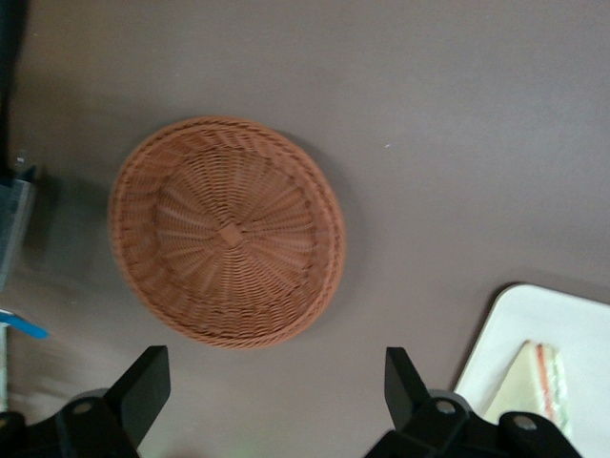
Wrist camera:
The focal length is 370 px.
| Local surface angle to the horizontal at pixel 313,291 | 61° |
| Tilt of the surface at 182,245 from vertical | 87° |
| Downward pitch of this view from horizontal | 72° |
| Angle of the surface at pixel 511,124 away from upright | 90° |
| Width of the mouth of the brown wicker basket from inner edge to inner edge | 27.4 cm |
